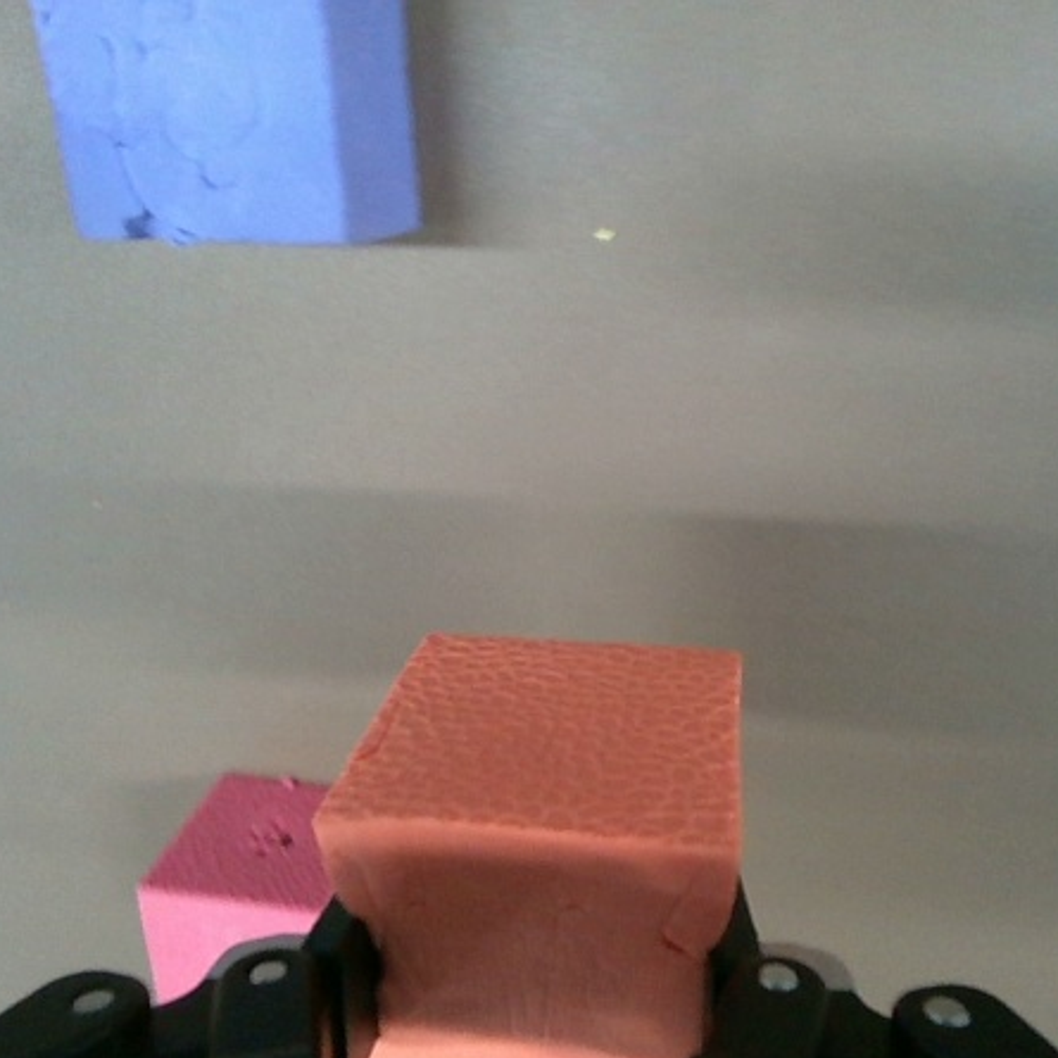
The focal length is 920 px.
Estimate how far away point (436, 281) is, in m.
0.253
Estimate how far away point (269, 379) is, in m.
0.269
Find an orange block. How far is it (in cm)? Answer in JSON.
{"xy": [531, 819], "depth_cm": 12.2}
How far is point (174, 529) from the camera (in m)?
0.293
